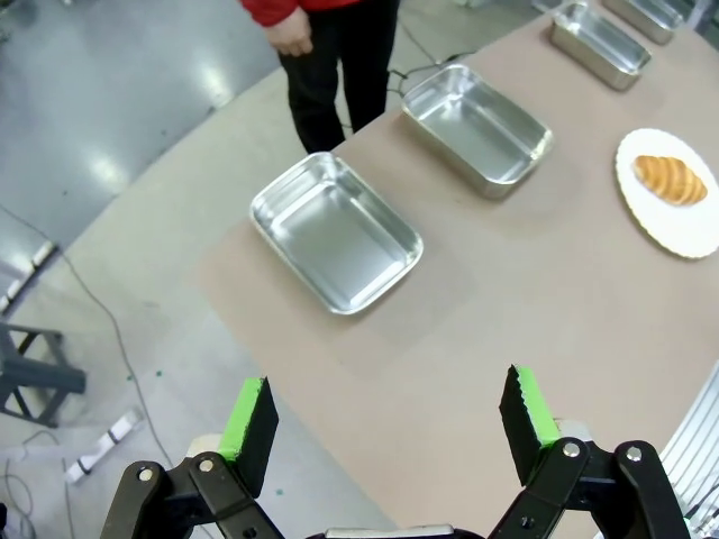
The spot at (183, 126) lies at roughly 1.75 meters from the camera.
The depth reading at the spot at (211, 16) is 2.01 meters.
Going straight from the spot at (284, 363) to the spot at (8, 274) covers 2.03 meters.
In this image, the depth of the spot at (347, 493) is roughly 1.23 meters.
